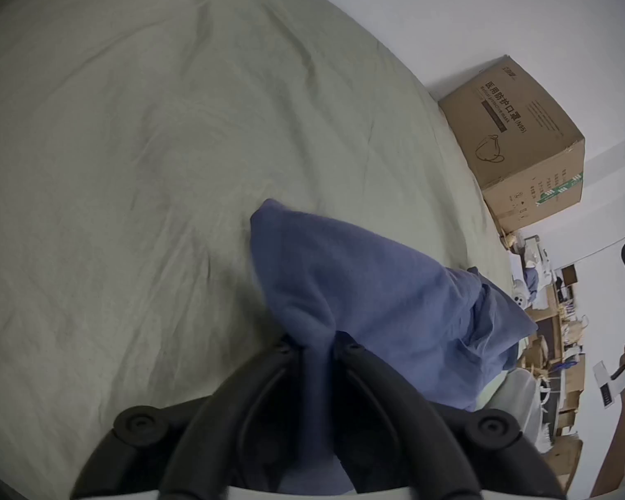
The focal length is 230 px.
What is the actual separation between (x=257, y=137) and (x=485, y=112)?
1.085 meters

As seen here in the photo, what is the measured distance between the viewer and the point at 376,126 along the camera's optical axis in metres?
0.259

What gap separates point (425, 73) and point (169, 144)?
121.0cm

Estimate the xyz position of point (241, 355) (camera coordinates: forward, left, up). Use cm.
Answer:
(9.7, 3.2, -4.8)

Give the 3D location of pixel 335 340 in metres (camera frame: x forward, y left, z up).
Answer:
(0.097, -0.010, -0.040)

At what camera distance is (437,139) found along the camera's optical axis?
47.9cm

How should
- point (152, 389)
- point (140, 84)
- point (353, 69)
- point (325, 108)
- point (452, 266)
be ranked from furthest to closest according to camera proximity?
point (353, 69)
point (452, 266)
point (325, 108)
point (140, 84)
point (152, 389)

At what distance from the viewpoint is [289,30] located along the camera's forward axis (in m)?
0.224

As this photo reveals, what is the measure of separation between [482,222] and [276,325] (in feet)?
2.039

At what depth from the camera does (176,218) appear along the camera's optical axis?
0.096 m

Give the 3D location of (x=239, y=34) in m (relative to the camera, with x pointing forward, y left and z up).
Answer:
(0.159, 0.077, 0.213)

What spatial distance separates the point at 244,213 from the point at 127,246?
0.061m

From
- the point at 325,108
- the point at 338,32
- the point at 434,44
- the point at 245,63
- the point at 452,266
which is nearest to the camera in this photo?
the point at 245,63

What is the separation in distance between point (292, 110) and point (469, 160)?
0.907 meters

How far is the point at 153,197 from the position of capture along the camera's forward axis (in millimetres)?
91

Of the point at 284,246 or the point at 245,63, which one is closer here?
the point at 284,246

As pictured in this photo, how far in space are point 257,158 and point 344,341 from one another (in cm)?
11.4

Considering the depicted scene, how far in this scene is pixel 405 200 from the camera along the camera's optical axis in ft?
0.781

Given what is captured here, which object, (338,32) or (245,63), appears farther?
(338,32)

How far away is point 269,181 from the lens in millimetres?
134

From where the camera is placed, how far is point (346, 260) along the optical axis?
0.124m

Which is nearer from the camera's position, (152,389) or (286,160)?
(152,389)

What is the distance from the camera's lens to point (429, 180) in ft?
1.048
